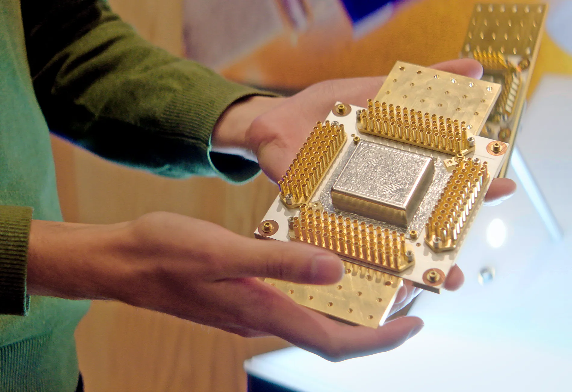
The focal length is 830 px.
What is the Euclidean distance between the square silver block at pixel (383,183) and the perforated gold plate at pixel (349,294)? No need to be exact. ~3 in
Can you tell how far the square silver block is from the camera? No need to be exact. ~19 in
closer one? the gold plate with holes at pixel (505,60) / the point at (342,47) the gold plate with holes at pixel (505,60)
